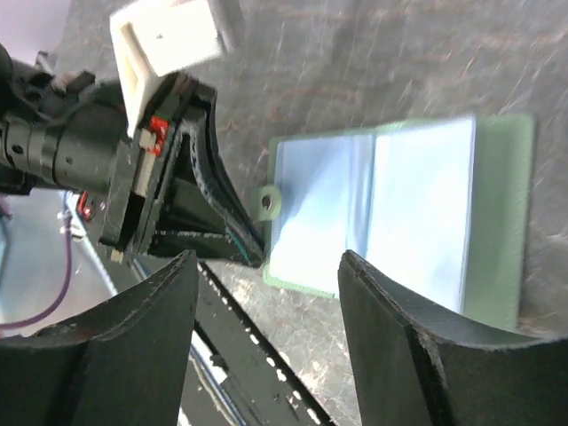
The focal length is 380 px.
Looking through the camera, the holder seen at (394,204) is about 211 mm away.
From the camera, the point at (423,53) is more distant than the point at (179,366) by 95 mm.
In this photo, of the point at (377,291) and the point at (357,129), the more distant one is the point at (357,129).
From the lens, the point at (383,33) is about 225 mm away.
